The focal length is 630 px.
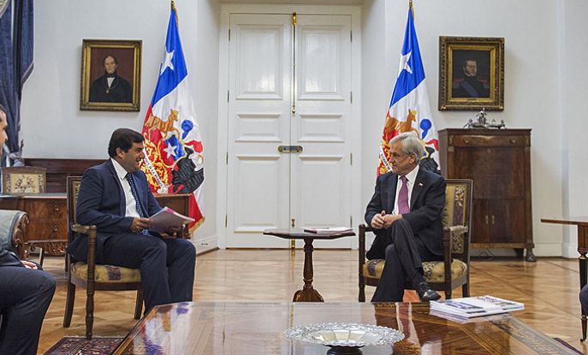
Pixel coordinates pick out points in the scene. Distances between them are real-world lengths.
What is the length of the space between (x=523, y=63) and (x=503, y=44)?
1.13 ft

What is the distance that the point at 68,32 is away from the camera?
7.16 metres

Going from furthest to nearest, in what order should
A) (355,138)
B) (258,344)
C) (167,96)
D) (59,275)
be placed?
(355,138), (167,96), (59,275), (258,344)

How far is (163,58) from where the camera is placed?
7.14 m

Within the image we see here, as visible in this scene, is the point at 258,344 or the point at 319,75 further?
the point at 319,75

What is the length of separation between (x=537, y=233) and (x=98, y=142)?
5144mm

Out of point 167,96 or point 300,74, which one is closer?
point 167,96

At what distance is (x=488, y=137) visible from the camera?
679 centimetres

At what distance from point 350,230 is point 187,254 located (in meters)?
0.98

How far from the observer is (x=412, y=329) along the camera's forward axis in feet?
6.92

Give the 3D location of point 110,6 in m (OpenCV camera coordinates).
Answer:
(-2.09, -1.95, 7.21)

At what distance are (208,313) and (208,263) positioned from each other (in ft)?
14.7

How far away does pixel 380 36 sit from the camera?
291 inches

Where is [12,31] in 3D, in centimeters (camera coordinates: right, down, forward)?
(-300, -156, 677)

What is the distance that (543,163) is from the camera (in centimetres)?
723

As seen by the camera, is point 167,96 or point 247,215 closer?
point 167,96

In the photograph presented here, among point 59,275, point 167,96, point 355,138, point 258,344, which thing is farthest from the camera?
point 355,138

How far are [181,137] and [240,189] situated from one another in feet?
5.22

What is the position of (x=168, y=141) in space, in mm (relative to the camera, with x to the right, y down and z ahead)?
(-1345, -385, 6765)

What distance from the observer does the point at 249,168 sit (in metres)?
8.20

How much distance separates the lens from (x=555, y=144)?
23.8ft

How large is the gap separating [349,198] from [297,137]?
104 cm

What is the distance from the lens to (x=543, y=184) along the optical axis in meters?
7.21
